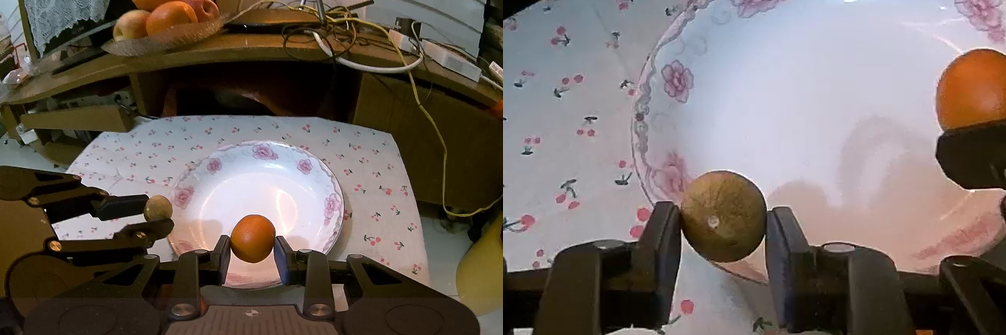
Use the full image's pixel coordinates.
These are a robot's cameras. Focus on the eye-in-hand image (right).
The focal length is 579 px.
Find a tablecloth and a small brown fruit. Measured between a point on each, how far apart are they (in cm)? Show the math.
Tablecloth: at (533, 89), depth ≈ 32.2 cm
Small brown fruit: at (722, 214), depth ≈ 14.7 cm
Offset across the image ≈ 11.4 cm
Depth offset = 32.2 − 14.7 = 17.5 cm
Distance = √(offset across the image² + depth offset²) = √(11.4² + 17.5²) = 20.9 cm
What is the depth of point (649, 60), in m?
0.26
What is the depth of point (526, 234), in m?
0.26
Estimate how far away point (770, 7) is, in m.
0.29
